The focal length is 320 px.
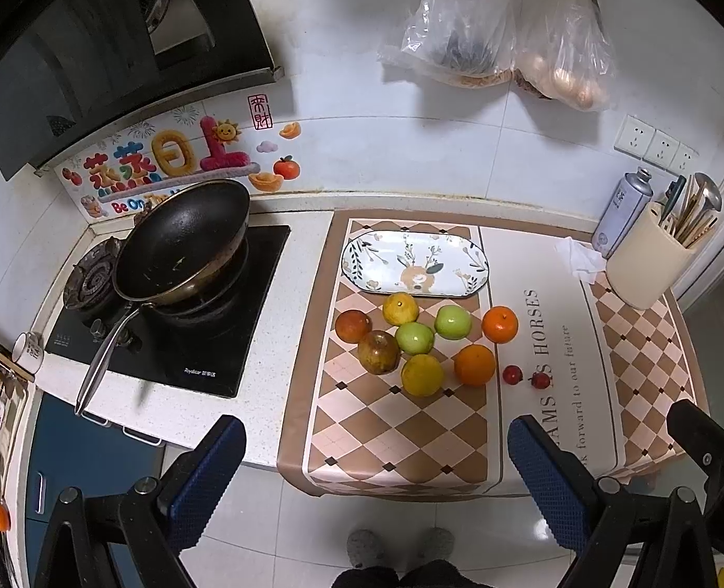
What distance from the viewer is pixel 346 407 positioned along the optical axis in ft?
1.508

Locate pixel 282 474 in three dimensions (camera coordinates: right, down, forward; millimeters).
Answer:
(-125, 273, 423)

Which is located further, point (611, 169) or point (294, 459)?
point (611, 169)

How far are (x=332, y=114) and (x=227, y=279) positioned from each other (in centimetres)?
37.1

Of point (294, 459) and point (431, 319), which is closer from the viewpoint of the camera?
point (294, 459)

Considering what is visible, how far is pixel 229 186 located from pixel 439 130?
1.411 feet

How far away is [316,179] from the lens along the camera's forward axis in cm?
69.0

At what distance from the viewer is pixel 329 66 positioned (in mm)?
468

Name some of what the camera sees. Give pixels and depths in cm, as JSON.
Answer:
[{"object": "brownish apple", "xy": [378, 353], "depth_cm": 45.5}, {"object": "black pan", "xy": [183, 241], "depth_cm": 61.9}, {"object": "empty oval patterned plate", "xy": [415, 262], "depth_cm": 61.3}]

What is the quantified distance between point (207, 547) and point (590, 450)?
1350 millimetres

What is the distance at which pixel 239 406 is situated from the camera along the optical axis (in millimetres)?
468

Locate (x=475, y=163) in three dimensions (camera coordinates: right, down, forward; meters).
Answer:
(0.235, -0.279, 0.604)

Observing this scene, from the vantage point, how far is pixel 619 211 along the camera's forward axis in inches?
20.44

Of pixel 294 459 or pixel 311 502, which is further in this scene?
pixel 311 502

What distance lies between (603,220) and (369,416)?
2.243 ft

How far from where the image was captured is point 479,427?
423 mm

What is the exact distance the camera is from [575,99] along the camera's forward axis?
1.143ft

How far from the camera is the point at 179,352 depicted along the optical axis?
20.81 inches
